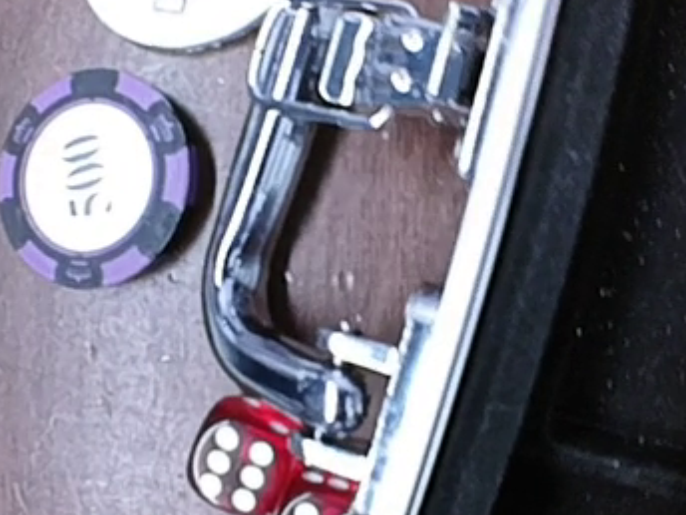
Out of the spot at pixel (575, 82) and the spot at pixel (204, 214), which is closer in?
The spot at pixel (575, 82), it seems.
How far are the spot at pixel (671, 488) and the spot at pixel (204, 214) from each other? Use centimeters.
I'd say 9.3cm.
Seen from the camera, which is farther off, the spot at pixel (385, 288) or the spot at pixel (469, 386)?
That's the spot at pixel (385, 288).
From where this photo was taken, how far away is the spot at pixel (194, 400)? Use centimeters.
That's 11.8cm.
Where along the depth axis is the spot at pixel (649, 418), counting from the camera? Use centimeters.
Estimated at 10.6cm.
Q: distance between the spot at pixel (385, 288) and the spot at pixel (649, 418)? Use centimeters.
5.1cm
Find the distance between the spot at pixel (671, 488) and the camera. Use centimeters.
The spot at pixel (671, 488) sits about 10.0cm away.
